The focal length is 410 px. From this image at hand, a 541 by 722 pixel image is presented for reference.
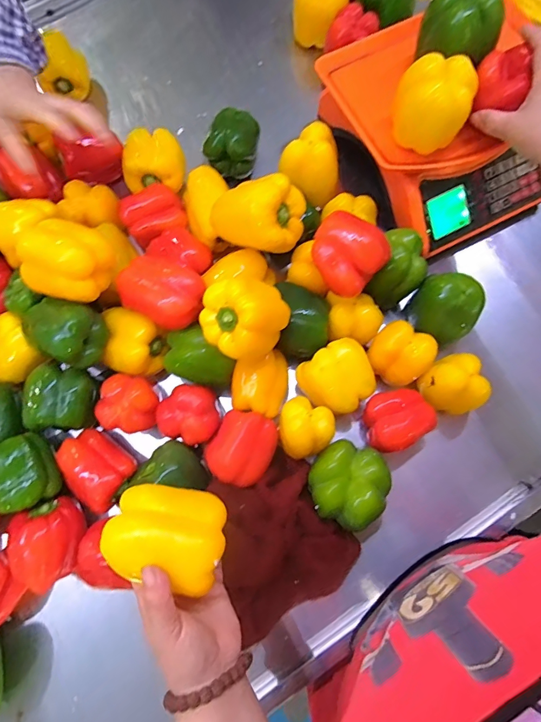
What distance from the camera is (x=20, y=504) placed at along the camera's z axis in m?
0.47

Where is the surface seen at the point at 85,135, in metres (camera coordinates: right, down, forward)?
(-0.197, -0.240, 0.437)

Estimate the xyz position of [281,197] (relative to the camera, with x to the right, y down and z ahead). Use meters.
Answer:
(0.013, -0.189, 0.476)

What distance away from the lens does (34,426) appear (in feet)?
1.58

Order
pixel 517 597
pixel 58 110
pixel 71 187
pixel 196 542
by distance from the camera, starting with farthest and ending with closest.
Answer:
1. pixel 71 187
2. pixel 58 110
3. pixel 196 542
4. pixel 517 597

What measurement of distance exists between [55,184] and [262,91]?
37.3 centimetres

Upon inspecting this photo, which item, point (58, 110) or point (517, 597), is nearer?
point (517, 597)

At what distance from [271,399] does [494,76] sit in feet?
1.46

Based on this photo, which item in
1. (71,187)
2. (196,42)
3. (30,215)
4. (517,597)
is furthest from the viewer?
(196,42)

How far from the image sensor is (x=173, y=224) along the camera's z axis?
0.56 meters

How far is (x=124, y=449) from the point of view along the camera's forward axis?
0.52 m

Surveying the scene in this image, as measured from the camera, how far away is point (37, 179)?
22.80 inches

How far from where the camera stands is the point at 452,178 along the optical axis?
0.56m

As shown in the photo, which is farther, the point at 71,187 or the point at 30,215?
the point at 71,187

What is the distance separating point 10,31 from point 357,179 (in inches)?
18.75

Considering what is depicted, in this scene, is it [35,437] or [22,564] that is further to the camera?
[35,437]

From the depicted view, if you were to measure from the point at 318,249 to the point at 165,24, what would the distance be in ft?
1.95

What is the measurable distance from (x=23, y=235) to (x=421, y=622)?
531mm

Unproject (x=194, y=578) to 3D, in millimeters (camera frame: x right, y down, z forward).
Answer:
(-60, 173, 326)

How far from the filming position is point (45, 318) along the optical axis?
0.47 m

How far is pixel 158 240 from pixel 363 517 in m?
0.43

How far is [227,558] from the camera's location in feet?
1.55

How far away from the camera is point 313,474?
0.48 m
